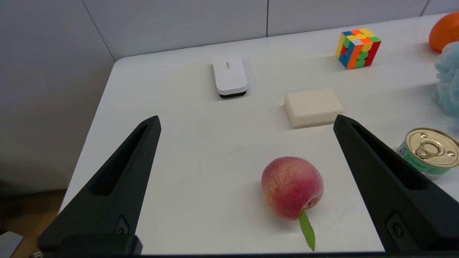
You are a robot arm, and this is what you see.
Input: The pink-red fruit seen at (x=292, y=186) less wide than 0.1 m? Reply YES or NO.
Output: YES
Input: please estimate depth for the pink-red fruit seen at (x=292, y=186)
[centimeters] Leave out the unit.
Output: 25.5
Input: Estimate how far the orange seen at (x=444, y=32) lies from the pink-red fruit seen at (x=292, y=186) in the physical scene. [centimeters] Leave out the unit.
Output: 48.4
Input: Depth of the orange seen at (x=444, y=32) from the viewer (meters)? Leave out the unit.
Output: 0.457
